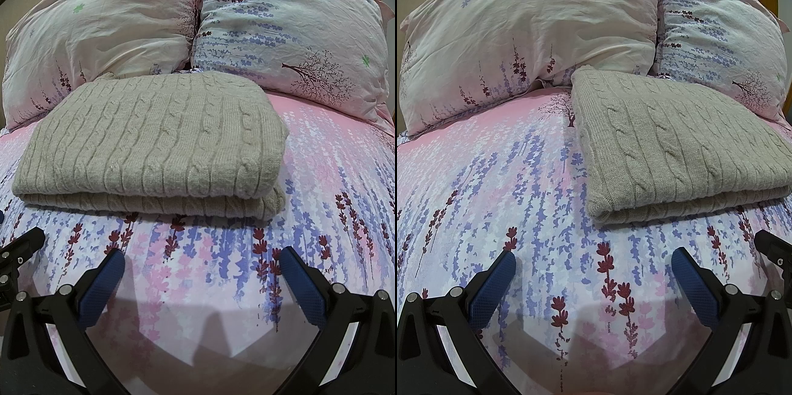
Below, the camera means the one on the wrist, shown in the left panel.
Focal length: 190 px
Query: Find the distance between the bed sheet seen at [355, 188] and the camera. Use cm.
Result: 14.3 centimeters
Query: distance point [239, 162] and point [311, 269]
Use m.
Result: 0.066 meters
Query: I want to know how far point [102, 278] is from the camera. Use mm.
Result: 79 millimeters
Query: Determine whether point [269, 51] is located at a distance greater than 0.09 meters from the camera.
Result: yes
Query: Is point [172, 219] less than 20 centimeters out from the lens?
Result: yes
